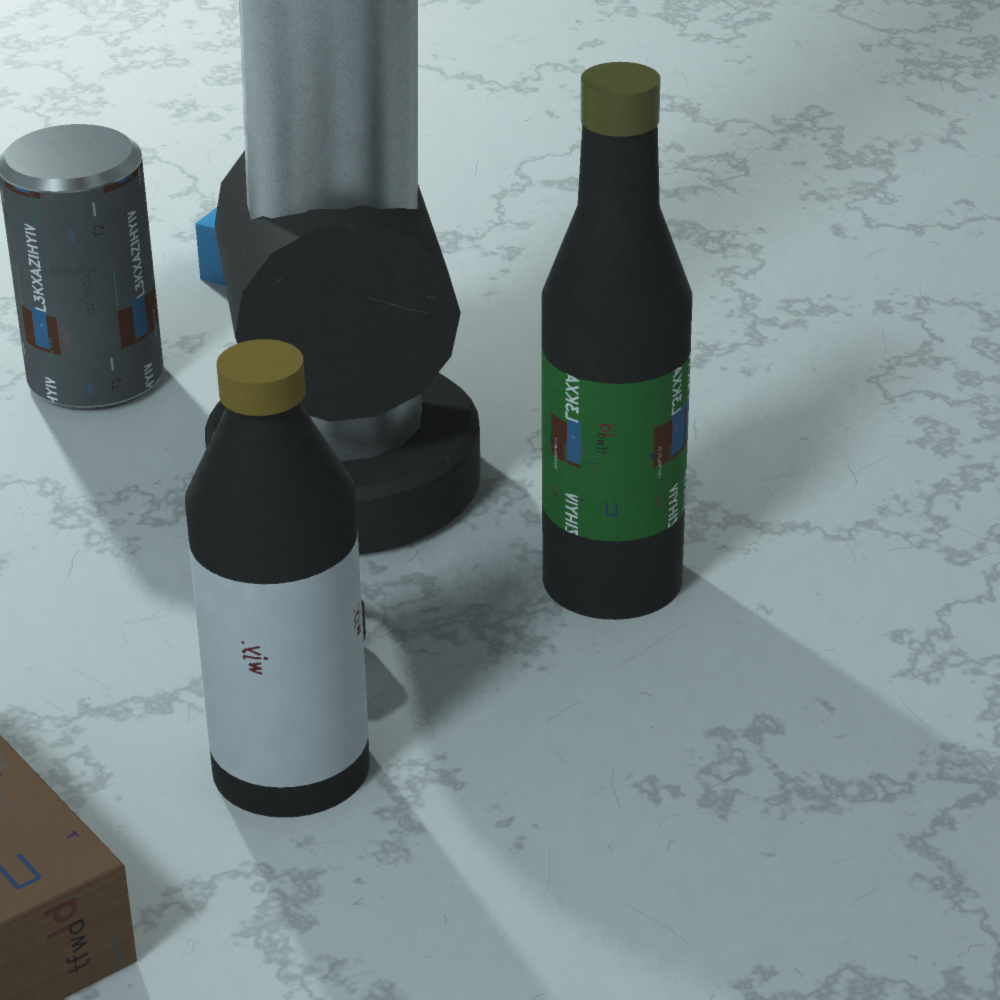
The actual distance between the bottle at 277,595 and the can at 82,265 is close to 0.312 m.
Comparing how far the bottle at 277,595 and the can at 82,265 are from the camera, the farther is the can.
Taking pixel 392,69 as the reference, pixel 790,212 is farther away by 0.354 m.
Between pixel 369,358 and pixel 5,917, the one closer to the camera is pixel 5,917.
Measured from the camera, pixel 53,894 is 0.823 m away.
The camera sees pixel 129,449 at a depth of 1.140 m.
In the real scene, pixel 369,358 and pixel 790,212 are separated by 0.387 m, point to point.
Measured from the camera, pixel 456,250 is 1.299 m away.
